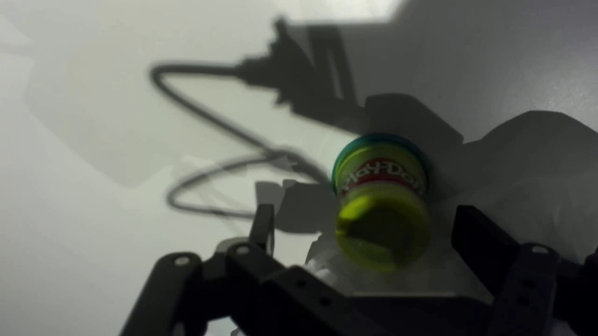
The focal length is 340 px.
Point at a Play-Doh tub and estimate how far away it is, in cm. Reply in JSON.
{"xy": [382, 203], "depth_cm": 13.5}
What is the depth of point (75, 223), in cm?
25.2
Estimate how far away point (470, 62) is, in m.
0.16
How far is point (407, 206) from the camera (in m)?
0.14
